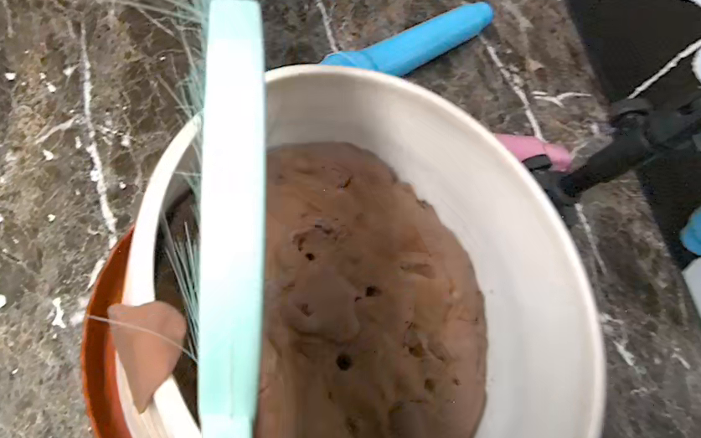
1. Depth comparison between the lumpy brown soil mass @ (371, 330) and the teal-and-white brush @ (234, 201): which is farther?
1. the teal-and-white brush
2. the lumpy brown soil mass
2.
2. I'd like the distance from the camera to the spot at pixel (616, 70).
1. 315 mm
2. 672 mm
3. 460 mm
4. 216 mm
2.
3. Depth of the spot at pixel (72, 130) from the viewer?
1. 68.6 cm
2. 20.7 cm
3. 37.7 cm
3.
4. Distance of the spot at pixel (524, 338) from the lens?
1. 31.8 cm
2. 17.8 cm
1.
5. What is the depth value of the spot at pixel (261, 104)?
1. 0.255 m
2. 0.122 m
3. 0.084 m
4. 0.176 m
3.
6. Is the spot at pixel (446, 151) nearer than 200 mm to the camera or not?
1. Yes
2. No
2.
